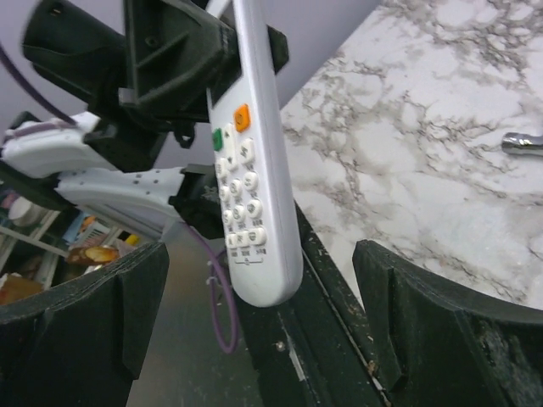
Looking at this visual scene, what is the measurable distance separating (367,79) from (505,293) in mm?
384

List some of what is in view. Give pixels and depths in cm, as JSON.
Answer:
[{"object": "remote", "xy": [253, 178], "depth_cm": 12.8}]

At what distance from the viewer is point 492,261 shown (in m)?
0.283

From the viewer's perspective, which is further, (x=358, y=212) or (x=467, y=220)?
(x=358, y=212)

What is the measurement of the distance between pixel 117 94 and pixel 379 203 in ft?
0.979

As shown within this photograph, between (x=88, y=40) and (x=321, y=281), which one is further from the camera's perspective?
(x=321, y=281)

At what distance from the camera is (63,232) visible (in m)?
2.271

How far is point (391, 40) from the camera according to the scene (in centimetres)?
53.8

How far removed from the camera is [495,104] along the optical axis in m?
0.353

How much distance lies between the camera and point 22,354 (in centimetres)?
6.3

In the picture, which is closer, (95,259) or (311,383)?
(311,383)

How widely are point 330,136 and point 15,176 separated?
1.463 feet

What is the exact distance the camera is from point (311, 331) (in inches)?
14.79

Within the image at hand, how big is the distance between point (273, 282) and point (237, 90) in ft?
0.262

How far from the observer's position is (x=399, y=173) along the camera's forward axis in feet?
1.304

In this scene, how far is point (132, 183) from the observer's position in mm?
456

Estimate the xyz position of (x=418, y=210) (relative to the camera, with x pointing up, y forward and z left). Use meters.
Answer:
(-0.006, 0.355, -0.155)

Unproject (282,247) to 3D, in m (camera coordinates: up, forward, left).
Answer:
(-0.015, 0.122, -0.003)
